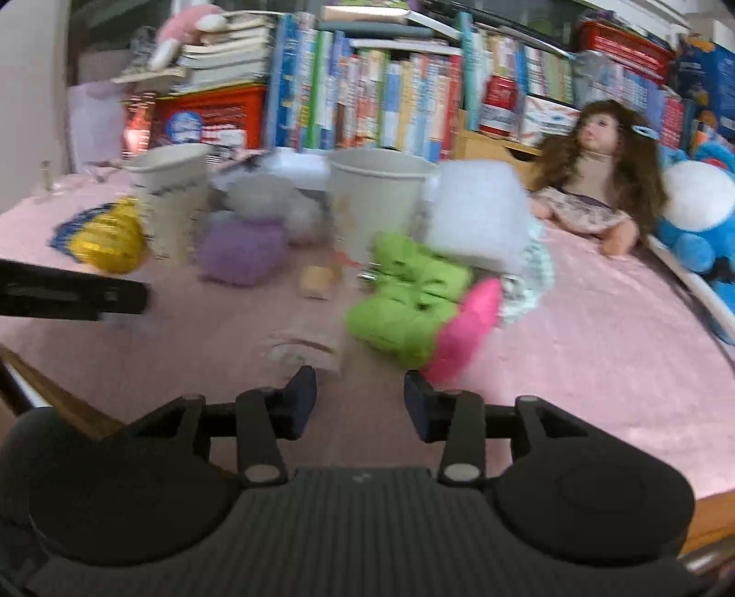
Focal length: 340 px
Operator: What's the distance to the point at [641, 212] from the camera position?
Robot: roughly 33cm
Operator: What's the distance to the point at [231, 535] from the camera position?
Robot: roughly 4cm
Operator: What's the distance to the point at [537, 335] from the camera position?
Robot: roughly 22cm
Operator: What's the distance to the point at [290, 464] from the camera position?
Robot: roughly 13cm
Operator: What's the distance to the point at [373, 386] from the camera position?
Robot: roughly 17cm
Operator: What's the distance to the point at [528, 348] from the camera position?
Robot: roughly 21cm
